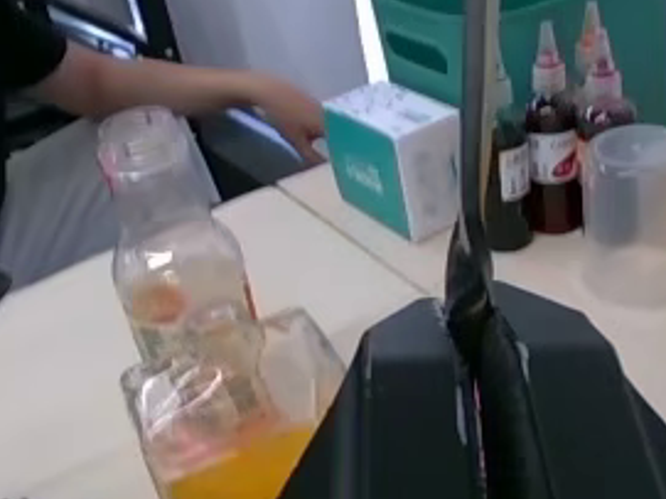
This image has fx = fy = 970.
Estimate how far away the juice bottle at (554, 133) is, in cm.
64.0
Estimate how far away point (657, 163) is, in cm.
54.5
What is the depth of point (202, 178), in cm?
44.4
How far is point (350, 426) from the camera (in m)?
0.07
